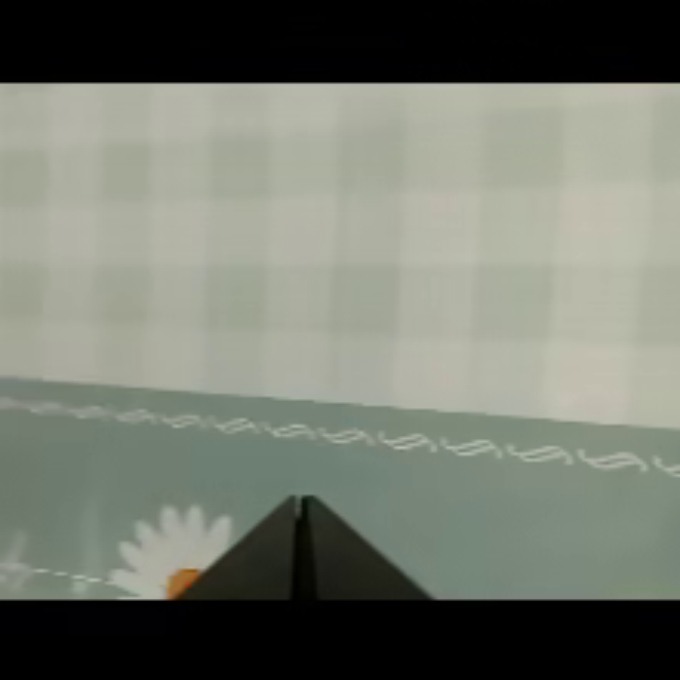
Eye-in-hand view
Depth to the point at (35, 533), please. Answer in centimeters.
about 48.0 centimeters

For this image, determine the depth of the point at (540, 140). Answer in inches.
about 14.8 inches

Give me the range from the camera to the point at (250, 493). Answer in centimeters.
about 43.0 centimeters

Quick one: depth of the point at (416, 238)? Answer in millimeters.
about 394 millimeters

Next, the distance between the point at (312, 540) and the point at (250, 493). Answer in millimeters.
about 278 millimeters

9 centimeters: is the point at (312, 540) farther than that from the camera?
yes

